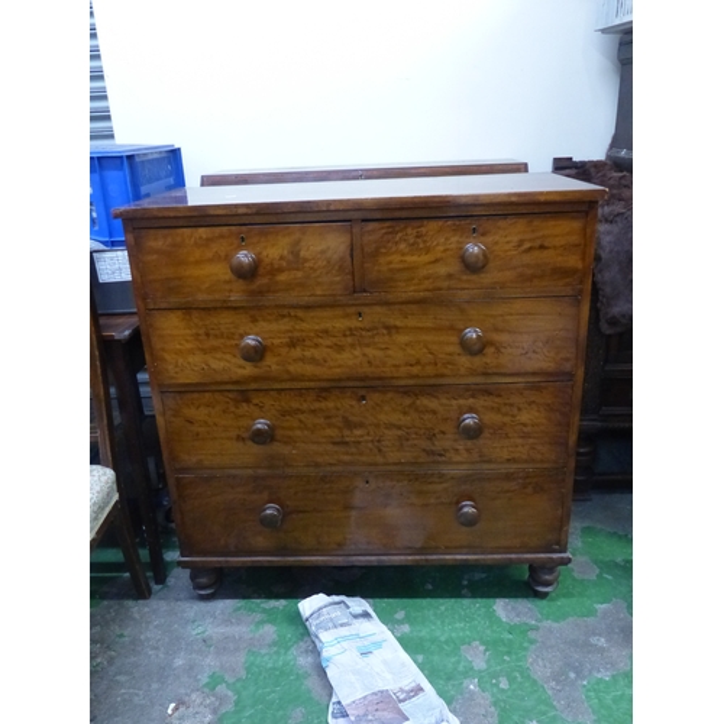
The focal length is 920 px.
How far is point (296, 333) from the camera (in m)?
2.215
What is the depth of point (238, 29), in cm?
274.5
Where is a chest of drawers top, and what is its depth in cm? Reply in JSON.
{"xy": [362, 199], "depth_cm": 208.2}
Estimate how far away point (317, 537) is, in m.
2.435
